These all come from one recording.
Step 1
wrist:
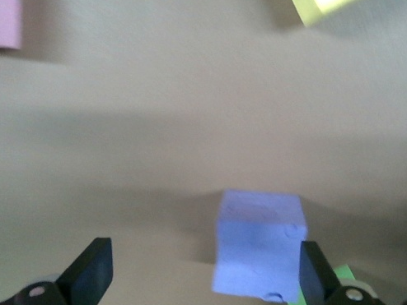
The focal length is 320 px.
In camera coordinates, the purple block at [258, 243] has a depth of 21.1 centimeters.
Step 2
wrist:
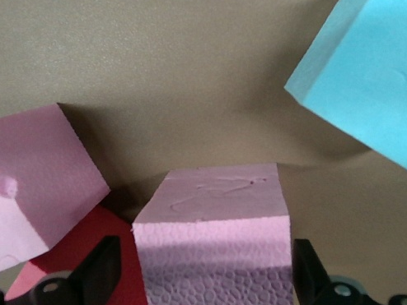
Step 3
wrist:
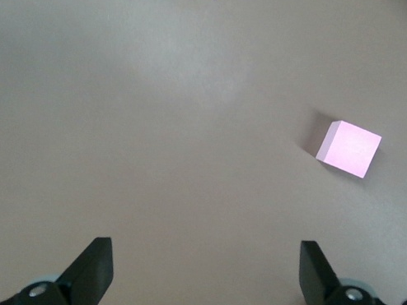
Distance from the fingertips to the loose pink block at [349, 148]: 33.1 centimeters.
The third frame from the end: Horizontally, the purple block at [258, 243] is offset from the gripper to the right.
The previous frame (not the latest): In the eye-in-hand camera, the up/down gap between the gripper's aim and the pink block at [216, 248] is 2.3 centimeters up.
